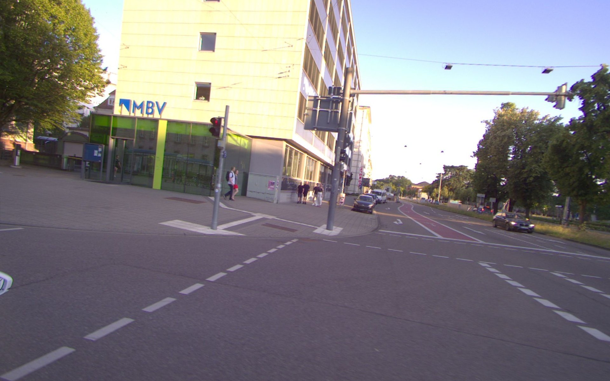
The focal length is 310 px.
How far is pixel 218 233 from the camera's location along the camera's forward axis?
353 inches

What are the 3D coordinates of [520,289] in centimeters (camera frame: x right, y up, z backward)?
(464, -189, -678)

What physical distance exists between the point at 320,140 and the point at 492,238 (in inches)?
714

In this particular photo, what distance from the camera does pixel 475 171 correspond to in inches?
2561

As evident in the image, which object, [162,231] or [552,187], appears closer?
[162,231]

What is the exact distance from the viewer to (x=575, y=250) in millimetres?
16278

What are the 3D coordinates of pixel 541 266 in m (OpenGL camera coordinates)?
(7.64, -2.12, -10.18)

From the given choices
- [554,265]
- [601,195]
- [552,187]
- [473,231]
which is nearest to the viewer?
[554,265]

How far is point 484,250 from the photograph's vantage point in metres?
12.7

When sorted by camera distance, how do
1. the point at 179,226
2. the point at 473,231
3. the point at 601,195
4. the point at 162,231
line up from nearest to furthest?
the point at 162,231 < the point at 179,226 < the point at 473,231 < the point at 601,195

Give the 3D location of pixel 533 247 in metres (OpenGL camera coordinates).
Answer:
(11.38, -2.33, -15.69)

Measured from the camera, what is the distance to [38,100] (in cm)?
2186

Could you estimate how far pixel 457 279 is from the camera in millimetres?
7053

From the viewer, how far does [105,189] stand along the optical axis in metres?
14.9

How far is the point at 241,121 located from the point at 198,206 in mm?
9437

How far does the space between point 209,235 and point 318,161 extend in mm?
26002

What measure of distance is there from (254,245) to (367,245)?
14.2 ft

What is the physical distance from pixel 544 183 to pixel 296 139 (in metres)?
43.6

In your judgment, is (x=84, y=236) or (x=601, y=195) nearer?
(x=84, y=236)

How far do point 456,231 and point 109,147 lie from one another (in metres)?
22.1

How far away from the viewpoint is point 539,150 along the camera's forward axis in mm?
46106

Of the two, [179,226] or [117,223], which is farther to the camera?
[179,226]

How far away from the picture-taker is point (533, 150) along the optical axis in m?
46.9
